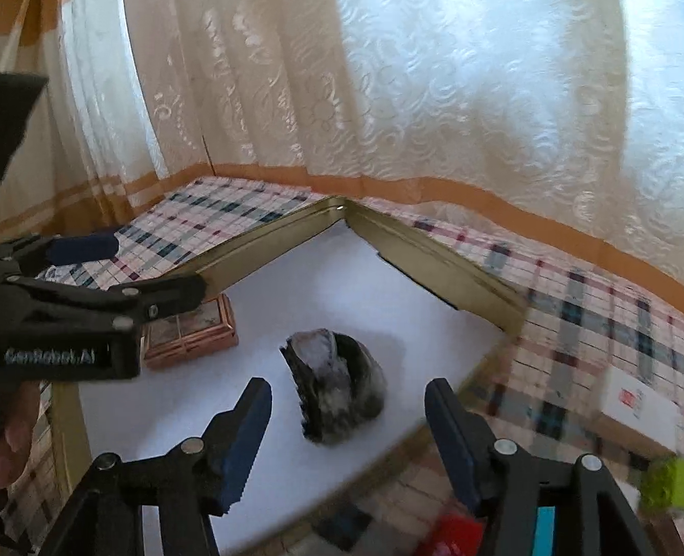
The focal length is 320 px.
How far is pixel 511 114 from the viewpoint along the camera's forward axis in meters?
0.231

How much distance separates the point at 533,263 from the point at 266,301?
0.249m

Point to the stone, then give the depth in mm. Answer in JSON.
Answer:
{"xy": [336, 384], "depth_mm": 150}

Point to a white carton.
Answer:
(637,404)

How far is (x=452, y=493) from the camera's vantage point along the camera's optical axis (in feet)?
0.427

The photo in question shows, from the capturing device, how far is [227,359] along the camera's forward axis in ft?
0.674

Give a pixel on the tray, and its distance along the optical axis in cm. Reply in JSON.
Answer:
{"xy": [271, 244], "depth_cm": 27.1}

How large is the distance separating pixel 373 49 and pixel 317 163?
171 millimetres

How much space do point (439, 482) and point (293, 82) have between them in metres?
0.397

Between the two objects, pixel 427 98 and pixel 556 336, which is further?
pixel 427 98

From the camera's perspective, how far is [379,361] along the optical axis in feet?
0.645

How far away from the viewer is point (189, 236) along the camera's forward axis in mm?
366

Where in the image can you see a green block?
(673, 484)

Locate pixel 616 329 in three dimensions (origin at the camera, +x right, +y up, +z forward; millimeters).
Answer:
(237, -38, 192)

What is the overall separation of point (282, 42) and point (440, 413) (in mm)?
379

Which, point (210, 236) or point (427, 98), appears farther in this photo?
point (210, 236)

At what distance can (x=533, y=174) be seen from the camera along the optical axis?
0.810 feet

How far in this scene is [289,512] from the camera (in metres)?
0.126

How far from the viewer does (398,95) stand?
10.75 inches

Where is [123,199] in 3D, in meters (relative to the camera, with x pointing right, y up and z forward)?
(-0.651, 0.247, 0.755)

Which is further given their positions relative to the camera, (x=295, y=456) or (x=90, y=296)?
(x=295, y=456)
